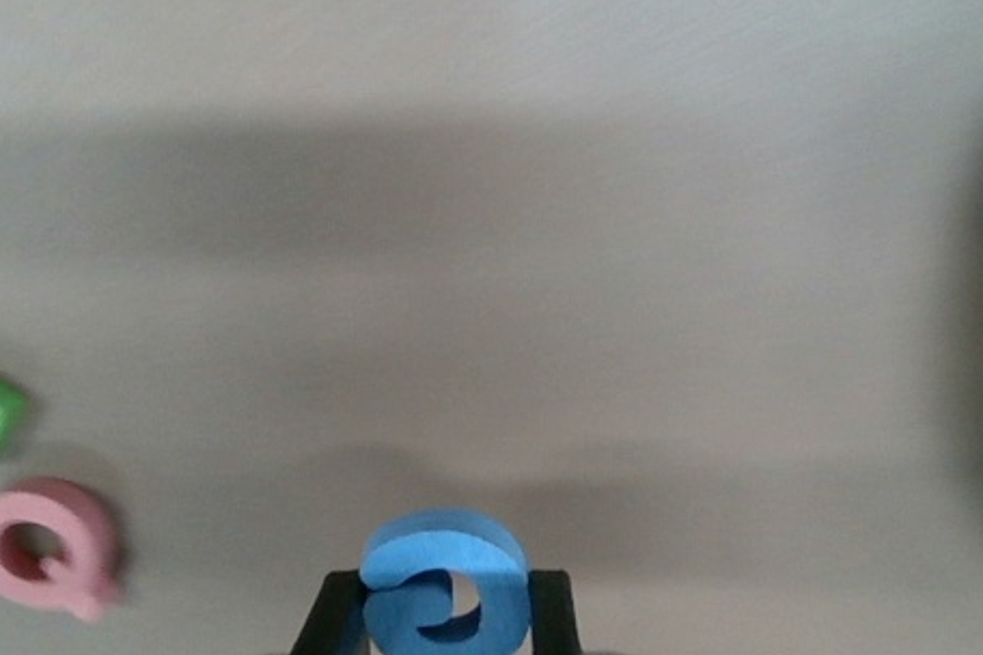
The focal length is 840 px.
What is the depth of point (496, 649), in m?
0.154
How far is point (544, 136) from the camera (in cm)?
17.5
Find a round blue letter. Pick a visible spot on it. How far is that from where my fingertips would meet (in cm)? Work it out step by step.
Where the fingertips would meet: at (445, 615), depth ≈ 16.4 cm
Round blue letter: at (438, 591), depth ≈ 15.3 cm
Forward = object depth - fingertip depth = 15.3 - 16.4 = -1.1 cm
Right of the fingertips ≈ -0.1 cm
Down from the fingertips ≈ -0.8 cm
Distance = √(forward² + right² + down²) = √((-1.1)² + (-0.1)² + (-0.8)²) = 1.4 cm
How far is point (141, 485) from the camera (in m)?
0.203
